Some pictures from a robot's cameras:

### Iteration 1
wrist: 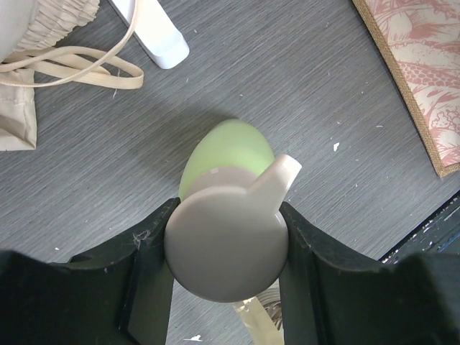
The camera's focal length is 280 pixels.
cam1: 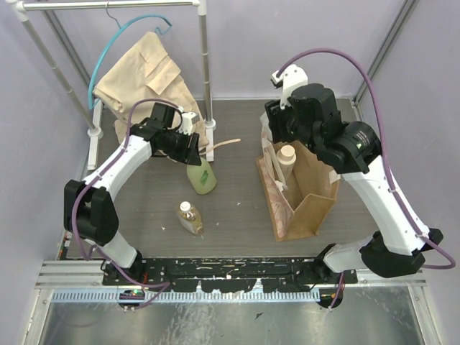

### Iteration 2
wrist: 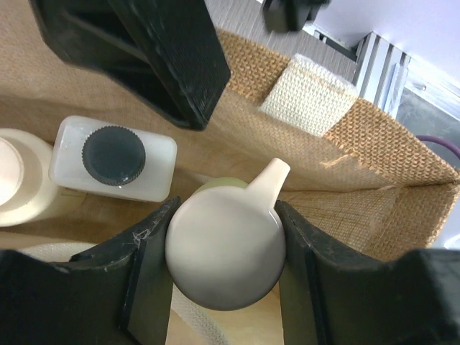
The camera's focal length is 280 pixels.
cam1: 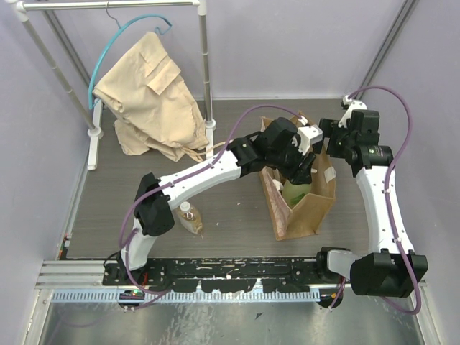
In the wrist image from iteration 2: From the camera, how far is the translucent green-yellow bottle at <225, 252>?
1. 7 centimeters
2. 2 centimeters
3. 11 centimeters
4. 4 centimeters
3.
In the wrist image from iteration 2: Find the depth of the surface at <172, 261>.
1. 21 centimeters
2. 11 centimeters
2.
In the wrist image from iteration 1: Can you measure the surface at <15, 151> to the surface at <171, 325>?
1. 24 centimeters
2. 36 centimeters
1.
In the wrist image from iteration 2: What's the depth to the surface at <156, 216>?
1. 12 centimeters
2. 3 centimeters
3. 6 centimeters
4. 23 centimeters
1.
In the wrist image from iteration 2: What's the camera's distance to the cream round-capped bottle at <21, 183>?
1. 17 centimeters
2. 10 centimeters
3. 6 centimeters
1.
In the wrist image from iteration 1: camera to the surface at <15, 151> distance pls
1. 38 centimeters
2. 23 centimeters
2.
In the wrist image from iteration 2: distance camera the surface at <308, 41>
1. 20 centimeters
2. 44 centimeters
2.
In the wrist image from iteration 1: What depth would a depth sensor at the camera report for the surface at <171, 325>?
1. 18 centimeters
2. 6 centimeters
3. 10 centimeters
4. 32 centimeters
4.
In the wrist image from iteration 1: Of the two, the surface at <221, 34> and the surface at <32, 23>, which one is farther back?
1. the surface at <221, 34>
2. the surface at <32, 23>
1.
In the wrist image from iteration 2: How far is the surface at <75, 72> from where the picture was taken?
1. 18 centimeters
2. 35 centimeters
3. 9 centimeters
1.
